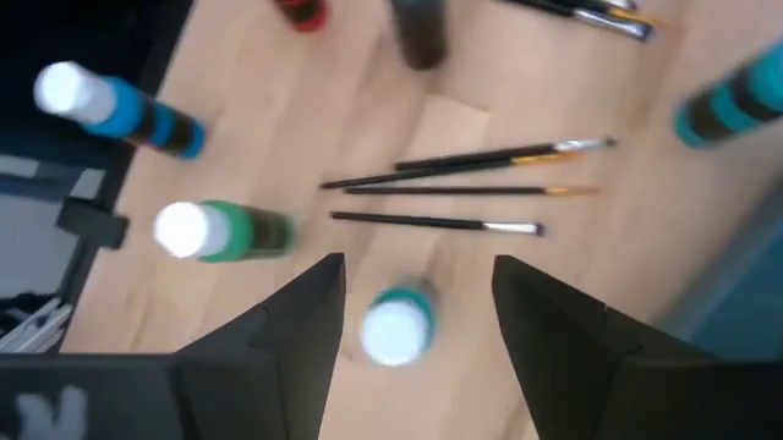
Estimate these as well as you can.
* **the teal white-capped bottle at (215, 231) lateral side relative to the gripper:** left
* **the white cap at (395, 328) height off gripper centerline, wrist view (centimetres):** 5 down
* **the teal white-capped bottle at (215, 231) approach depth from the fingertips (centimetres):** 8
